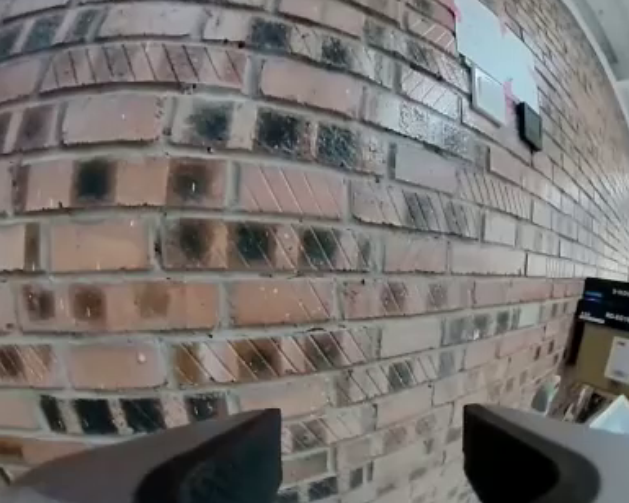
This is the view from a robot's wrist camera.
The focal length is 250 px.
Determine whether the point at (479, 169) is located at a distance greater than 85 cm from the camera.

No

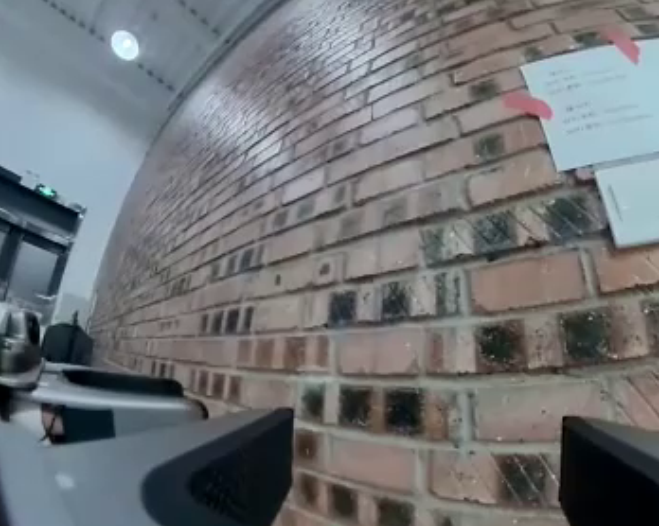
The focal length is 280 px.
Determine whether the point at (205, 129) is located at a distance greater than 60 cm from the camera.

Yes

